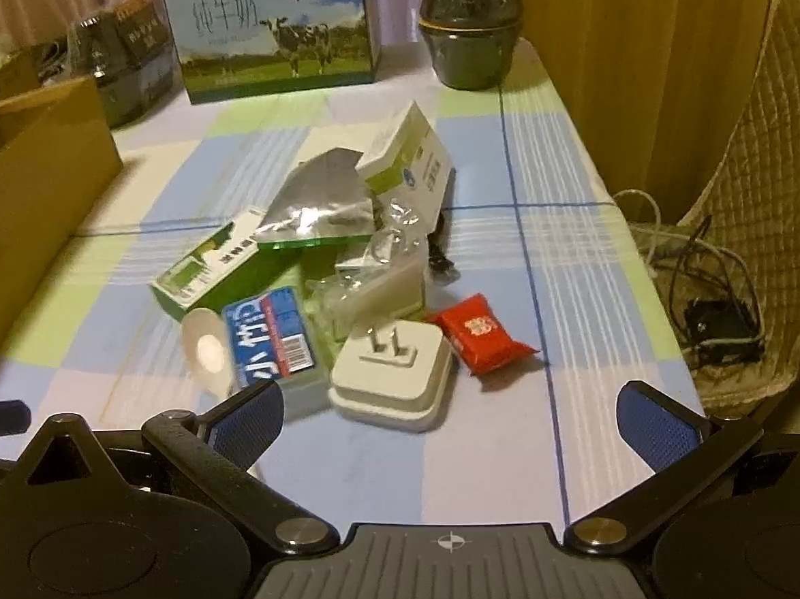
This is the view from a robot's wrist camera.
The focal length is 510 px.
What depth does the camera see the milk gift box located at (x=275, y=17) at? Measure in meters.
0.571 meters
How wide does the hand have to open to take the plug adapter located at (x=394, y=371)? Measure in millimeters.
67 millimeters
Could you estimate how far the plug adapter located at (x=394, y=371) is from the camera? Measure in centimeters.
27.7 centimeters
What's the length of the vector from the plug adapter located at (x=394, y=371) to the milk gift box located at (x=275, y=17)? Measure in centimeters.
51.4 centimeters
